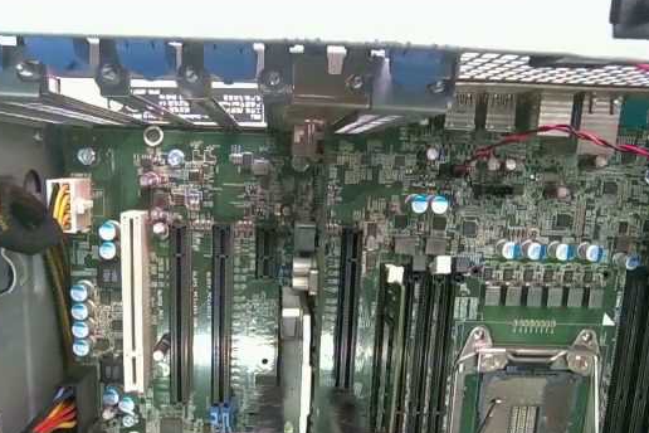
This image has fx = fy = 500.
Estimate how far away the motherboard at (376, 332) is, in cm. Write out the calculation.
Actual span: about 27.2 cm
Edge pixels: (75, 336), (621, 330)
Span in pixels = sqrt((621 - 75)^2 + (336 - 330)^2) = 546 px
Depth = focal length * actual span / span in pixels = 500 * 27.2 / 546 = 24.9 cm
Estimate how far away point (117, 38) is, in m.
0.082
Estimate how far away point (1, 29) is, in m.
0.080
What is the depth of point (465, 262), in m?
0.225
